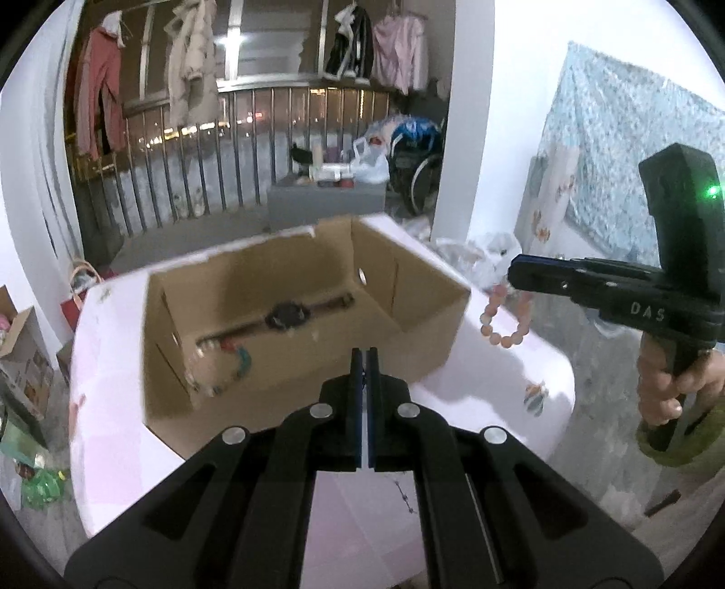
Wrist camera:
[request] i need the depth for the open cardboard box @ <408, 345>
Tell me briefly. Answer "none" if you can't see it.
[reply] I'd say 9.2 inches.
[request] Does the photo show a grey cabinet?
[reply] Yes.
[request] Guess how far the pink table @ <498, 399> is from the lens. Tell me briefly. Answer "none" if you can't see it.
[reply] Maybe 11.1 inches.
